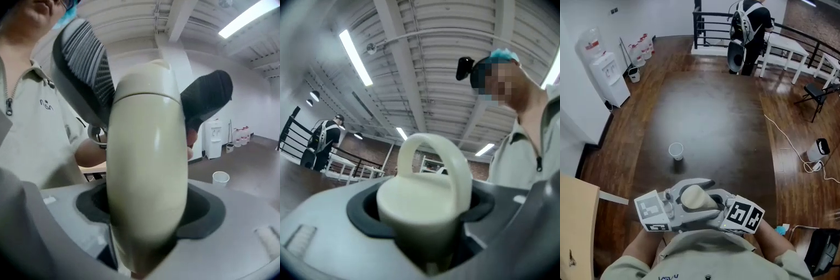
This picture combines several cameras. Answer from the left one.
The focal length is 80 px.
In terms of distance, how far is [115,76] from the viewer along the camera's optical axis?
140.9cm

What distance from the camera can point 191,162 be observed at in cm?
150.6

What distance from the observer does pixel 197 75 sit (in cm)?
124.4

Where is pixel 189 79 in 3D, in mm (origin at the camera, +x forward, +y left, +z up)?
(1100, -854, 1076)

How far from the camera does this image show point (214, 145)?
1315mm

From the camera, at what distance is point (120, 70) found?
136.7cm

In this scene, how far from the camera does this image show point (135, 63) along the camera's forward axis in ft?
4.29

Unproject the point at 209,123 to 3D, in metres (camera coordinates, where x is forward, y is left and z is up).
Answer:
(1.291, -1.362, 0.329)

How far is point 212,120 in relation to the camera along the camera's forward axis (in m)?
1.25

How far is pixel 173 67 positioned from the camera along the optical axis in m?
1.07

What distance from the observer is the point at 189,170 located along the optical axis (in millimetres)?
1369
